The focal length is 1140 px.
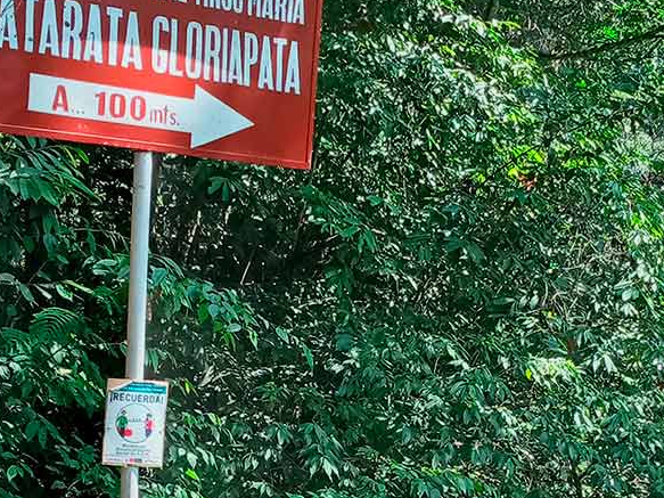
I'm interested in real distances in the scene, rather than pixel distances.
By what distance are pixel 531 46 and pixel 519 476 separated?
2832mm

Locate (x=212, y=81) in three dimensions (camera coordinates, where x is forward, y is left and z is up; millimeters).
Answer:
(3478, 363, 508)

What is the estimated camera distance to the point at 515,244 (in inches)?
247

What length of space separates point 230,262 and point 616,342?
2.22 metres

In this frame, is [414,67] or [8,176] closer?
[8,176]

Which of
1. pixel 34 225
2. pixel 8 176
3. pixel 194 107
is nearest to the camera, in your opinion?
pixel 194 107

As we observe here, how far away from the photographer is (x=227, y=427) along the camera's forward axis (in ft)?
18.5

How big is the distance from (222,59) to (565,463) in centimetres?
421

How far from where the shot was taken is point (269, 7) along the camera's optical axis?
142 inches

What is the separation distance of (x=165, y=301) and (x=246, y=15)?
1744 millimetres

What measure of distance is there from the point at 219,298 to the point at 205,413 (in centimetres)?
110

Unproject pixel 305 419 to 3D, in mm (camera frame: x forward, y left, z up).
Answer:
(6044, 138, -904)

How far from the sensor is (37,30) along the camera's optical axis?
317 cm

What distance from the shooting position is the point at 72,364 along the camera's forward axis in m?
5.14

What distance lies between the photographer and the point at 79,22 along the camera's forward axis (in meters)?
3.23

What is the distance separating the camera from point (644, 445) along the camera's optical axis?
625 cm

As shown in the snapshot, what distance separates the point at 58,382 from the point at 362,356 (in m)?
1.46

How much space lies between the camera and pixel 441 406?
568 cm

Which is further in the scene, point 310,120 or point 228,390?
point 228,390

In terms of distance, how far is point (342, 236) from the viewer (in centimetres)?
572

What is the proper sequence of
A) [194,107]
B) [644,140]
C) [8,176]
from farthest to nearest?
1. [644,140]
2. [8,176]
3. [194,107]

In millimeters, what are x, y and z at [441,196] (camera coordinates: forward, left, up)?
(6316, -606, 290)

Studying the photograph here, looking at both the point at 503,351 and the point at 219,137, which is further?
the point at 503,351
